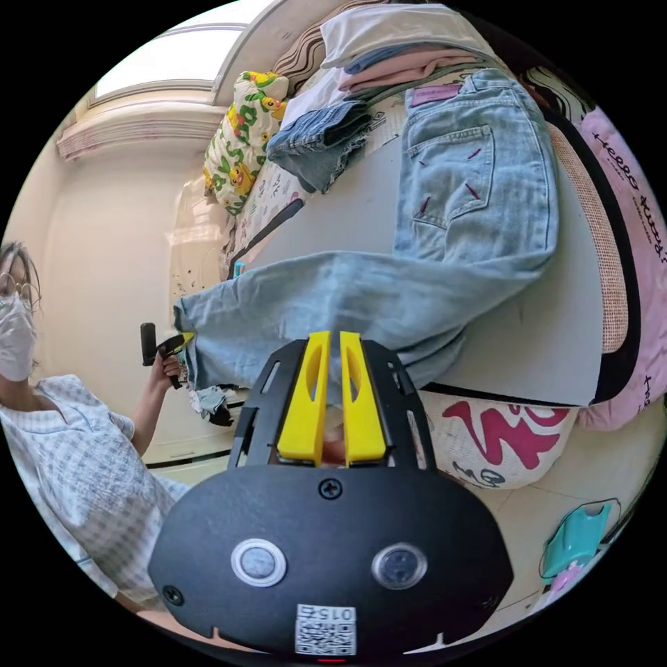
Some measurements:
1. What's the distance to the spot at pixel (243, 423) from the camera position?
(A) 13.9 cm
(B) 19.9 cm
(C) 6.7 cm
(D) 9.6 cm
C
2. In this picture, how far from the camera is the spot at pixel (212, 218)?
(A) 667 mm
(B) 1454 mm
B
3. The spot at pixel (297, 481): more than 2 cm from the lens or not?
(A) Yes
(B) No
A
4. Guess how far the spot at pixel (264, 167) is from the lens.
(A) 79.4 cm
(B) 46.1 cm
A
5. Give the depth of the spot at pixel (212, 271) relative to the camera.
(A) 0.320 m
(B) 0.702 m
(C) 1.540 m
C
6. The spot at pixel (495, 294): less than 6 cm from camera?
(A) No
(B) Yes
A
